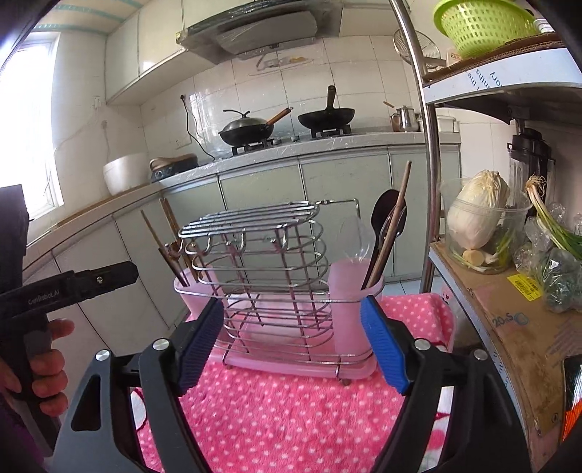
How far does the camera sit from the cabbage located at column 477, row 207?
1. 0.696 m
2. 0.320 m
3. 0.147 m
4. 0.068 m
2
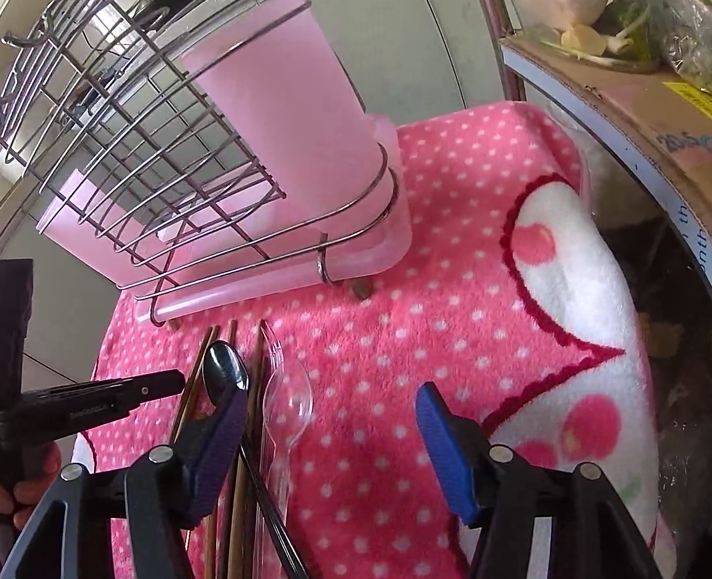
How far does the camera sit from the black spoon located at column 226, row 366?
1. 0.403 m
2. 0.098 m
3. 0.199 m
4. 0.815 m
3
